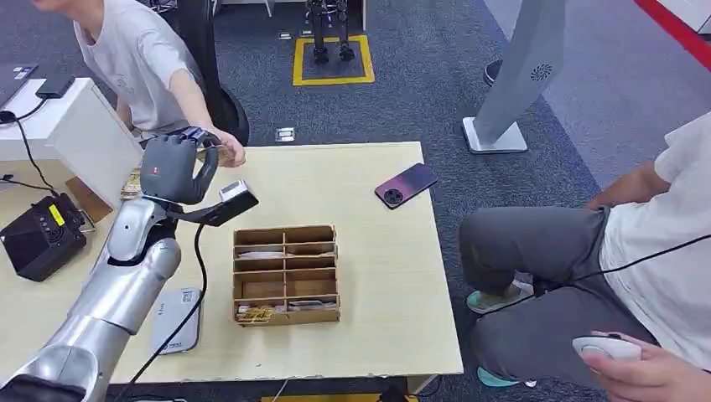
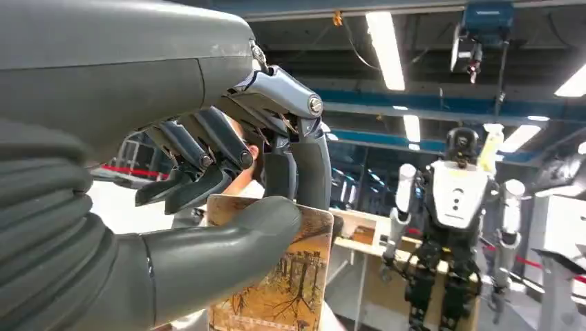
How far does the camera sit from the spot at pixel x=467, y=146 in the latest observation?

About 1.82 metres

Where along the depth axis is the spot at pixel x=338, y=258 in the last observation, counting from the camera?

About 2.64 metres

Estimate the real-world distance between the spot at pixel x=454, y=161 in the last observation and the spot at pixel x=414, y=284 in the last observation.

About 0.79 metres

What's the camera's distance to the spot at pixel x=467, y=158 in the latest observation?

About 1.81 metres

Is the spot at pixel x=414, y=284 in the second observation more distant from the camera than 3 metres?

No

